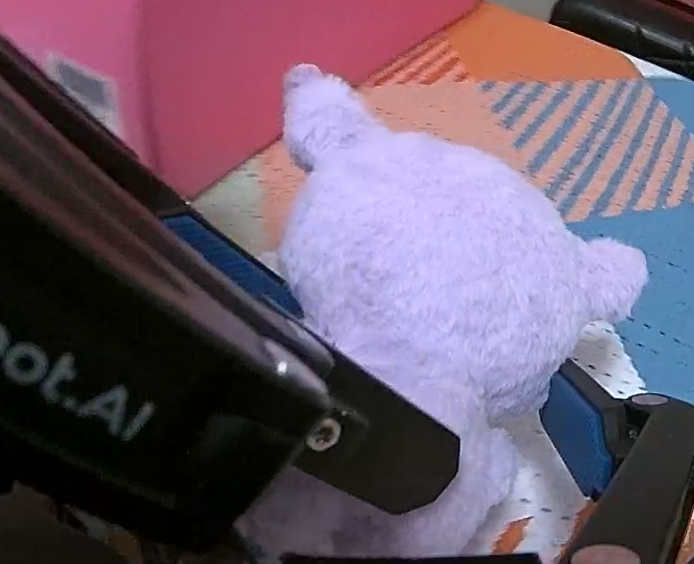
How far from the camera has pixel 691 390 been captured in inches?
8.47

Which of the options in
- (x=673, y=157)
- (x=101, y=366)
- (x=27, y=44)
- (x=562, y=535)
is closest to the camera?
(x=101, y=366)

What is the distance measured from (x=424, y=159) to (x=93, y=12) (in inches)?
5.82

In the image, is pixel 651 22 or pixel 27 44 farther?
pixel 651 22

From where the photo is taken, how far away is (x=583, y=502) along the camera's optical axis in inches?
7.32

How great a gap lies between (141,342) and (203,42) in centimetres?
20.7

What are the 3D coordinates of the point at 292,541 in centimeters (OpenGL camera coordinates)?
(-1.1, -4.9, -11.8)

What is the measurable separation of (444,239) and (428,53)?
0.281 m

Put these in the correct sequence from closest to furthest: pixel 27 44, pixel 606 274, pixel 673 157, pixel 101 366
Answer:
pixel 101 366 → pixel 606 274 → pixel 27 44 → pixel 673 157

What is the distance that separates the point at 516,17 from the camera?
16.83 inches

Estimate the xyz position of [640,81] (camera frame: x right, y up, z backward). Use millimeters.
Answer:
(185, 125, -377)

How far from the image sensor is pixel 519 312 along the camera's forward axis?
0.127 m

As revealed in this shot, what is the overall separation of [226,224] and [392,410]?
18.1cm

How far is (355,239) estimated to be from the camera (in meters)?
0.126

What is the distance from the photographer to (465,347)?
12.3 centimetres

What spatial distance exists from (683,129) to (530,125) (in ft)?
0.323

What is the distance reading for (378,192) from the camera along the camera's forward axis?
0.425 ft

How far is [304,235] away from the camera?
0.130m

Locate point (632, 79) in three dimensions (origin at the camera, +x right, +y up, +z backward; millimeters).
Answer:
(179, 126, -376)

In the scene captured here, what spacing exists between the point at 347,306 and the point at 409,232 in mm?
18

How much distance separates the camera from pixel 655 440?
87 millimetres

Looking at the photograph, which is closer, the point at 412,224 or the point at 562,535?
the point at 412,224
